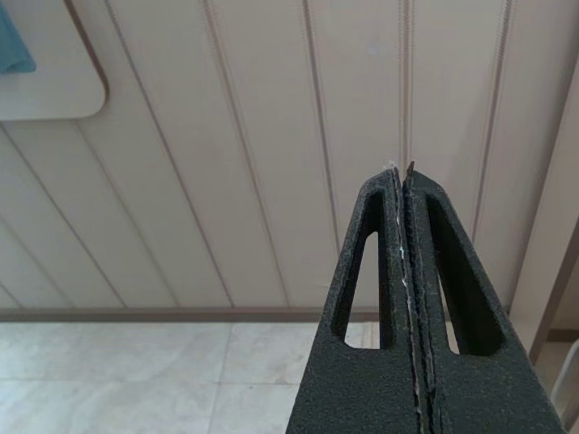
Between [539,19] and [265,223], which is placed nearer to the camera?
[539,19]

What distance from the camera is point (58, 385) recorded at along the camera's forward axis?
3.409ft

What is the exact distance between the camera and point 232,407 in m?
0.945

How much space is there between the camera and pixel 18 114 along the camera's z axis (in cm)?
72.0

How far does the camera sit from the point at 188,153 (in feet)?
2.489

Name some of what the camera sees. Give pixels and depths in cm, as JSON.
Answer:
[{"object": "panelled wall", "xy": [240, 111], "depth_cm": 69.4}]

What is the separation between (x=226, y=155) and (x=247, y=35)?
0.628 feet

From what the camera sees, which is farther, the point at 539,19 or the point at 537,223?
the point at 537,223

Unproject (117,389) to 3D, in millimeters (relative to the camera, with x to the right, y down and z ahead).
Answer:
(-309, 314, 1007)

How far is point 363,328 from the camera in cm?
103.6

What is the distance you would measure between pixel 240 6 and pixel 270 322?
0.635 metres

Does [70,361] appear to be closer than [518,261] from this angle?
No

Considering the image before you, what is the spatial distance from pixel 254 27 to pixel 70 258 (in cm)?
57.3

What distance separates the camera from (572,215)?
1.859 ft

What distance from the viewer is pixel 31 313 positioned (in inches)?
44.17

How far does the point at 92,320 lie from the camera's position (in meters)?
1.106

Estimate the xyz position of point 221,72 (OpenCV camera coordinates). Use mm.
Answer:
(-81, -177, 653)

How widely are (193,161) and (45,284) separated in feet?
1.503
